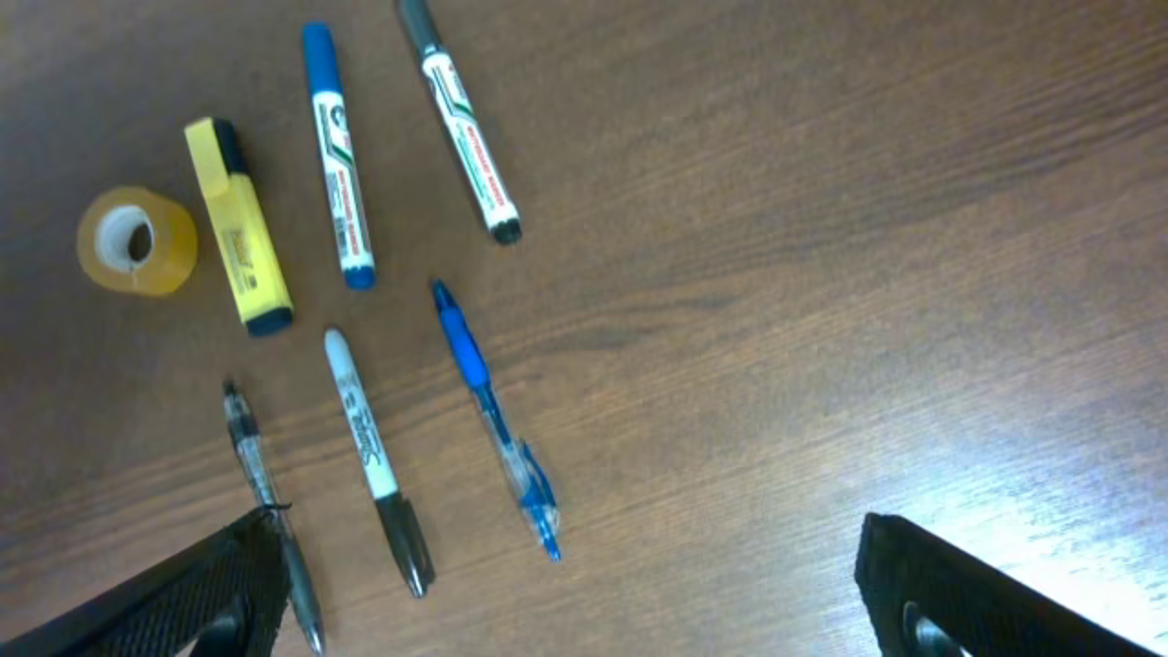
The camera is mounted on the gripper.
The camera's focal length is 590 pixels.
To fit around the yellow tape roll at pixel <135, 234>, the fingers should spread 2.3 in.
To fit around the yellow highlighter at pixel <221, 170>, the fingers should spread 0.9 in.
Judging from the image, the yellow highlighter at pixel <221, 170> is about 4.7 in long.
